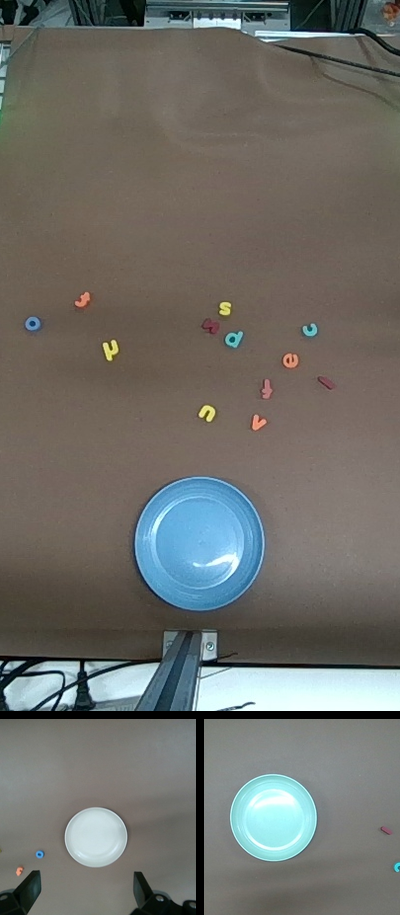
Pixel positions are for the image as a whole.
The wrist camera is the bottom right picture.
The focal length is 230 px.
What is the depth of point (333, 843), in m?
0.558
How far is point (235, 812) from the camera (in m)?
0.526
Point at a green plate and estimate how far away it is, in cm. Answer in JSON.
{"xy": [273, 818], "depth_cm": 54.3}
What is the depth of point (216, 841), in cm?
55.4
